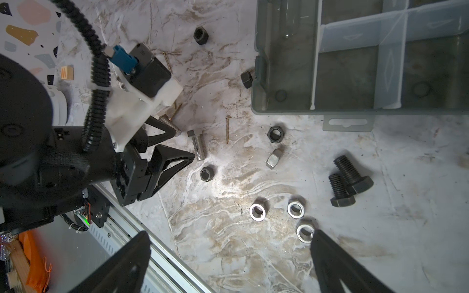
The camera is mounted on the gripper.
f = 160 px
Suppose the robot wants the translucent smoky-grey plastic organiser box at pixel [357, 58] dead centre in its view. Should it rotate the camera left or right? Right.
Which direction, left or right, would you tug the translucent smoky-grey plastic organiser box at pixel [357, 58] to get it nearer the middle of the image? Left.
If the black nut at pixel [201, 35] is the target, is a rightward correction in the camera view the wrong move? Yes.
